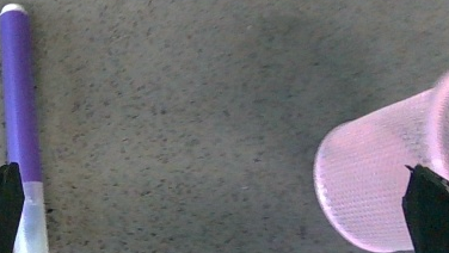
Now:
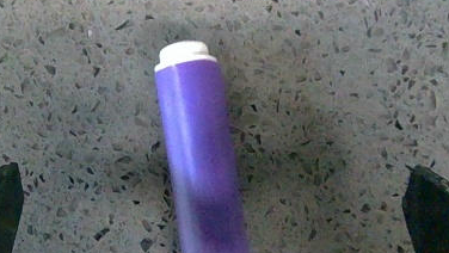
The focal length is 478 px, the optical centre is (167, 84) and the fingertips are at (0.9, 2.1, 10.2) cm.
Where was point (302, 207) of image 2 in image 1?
[63, 82]
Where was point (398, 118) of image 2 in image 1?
[110, 50]
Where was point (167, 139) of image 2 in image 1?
[2, 48]
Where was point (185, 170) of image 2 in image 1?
[10, 61]
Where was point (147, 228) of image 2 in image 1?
out of view
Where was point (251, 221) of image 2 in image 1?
[38, 86]
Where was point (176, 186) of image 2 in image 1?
[3, 63]
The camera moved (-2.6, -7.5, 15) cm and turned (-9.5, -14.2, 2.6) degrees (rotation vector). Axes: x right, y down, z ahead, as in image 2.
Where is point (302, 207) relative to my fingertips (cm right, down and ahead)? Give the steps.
In image 1: (63, 82)
Lens distortion: small
Without the rotation = (63, 82) rotated by (9.5, 14.2, -2.6) degrees = (181, 5)
Shift in y = 5 - 207 = -202 px
Pixels from centre = 5 - 84 = -79 px
Depth = (focal length * move down - pixels from centre * move ahead) / shift = (478 * (-7.5) - (-79) * 15) / (-202) = (-3585 - (-1185)) / (-202) = -2400 / (-202) = 11.9 cm
Right of the camera = (x - centre x) * depth / focal length = (302 - 167) * 11.9 / 478 = 3.4 cm
Down from the camera = (y - centre y) * depth / focal length = (207 - 84) * 11.9 / 478 = 3.1 cm
Offset = (right, down, depth) - fingertips = (3.4, 3.1, 11.9) - (0.9, 2.1, 10.2) = (2.5, 1.0, 1.7) cm
Between the fingers? maybe
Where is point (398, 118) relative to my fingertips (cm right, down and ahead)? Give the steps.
In image 1: (110, 50)
Lens distortion: small
Without the rotation = (110, 50) rotated by (9.5, 14.2, -2.6) degrees = (226, -32)
Shift in x = 226 - 398 = -172 px
Pixels from centre = 226 - 167 = 59 px
Depth = (focal length * move right - pixels from centre * move ahead) / shift = (478 * (-2.6) - 59 * 15) / (-172) = (-1242.8 - 885) / (-172) = -2127.8 / (-172) = 12.4 cm
Right of the camera = (x - centre x) * depth / focal length = (398 - 167) * 12.4 / 478 = 6.0 cm
Down from the camera = (y - centre y) * depth / focal length = (118 - 84) * 12.4 / 478 = 0.9 cm
Offset = (right, down, depth) - fingertips = (6.0, 0.9, 12.4) - (0.9, 2.1, 10.2) = (5.1, -1.2, 2.2) cm
Between the fingers? no
